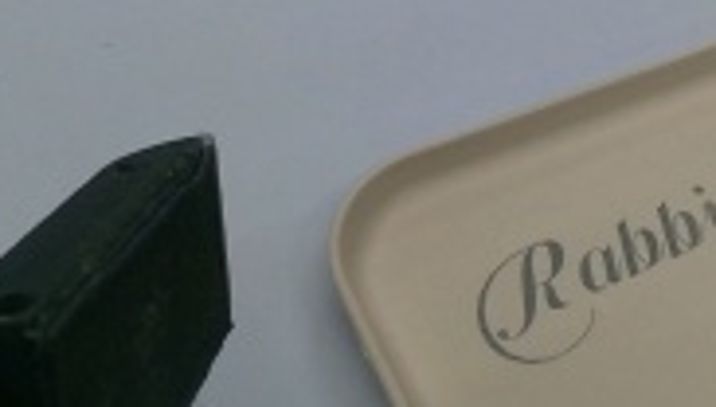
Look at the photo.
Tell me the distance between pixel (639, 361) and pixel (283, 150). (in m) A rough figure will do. 0.12 m
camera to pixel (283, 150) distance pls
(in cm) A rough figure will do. 25 cm
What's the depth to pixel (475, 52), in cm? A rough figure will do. 28 cm
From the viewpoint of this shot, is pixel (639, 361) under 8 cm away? no
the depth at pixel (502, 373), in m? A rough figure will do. 0.20 m
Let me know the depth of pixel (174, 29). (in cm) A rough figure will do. 30 cm
